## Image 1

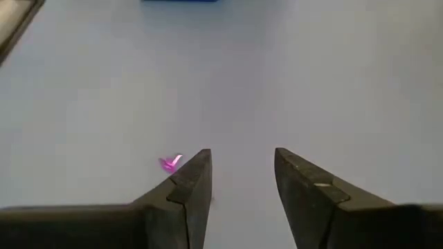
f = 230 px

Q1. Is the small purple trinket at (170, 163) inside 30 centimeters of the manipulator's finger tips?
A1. Yes.

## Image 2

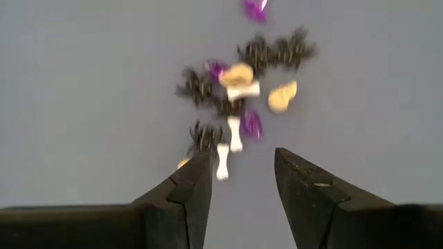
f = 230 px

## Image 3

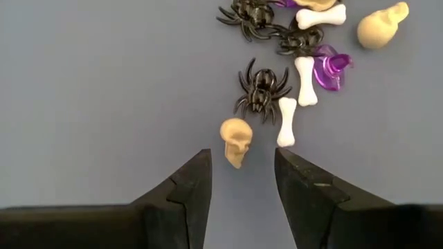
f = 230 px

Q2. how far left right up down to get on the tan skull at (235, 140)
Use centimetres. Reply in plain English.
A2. 0.4 centimeters to the left and 1.1 centimeters up to line up with the tan skull at (235, 140).

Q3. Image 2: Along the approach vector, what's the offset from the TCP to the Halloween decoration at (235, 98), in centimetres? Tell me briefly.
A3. Close to 7.0 centimeters.

